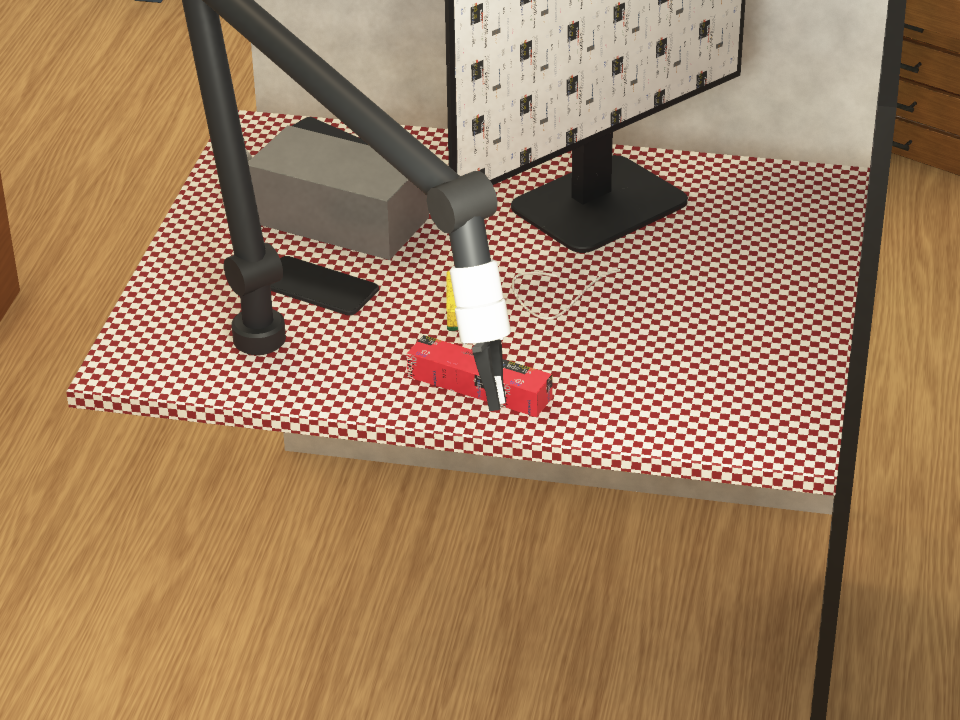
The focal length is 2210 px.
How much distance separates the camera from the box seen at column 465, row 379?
2.84 m.
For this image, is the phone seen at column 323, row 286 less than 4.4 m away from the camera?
Yes.
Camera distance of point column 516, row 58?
2.95 m.
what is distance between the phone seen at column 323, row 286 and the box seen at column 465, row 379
0.31 m.
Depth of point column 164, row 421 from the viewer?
4.17 m.
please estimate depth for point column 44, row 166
4.90 m.
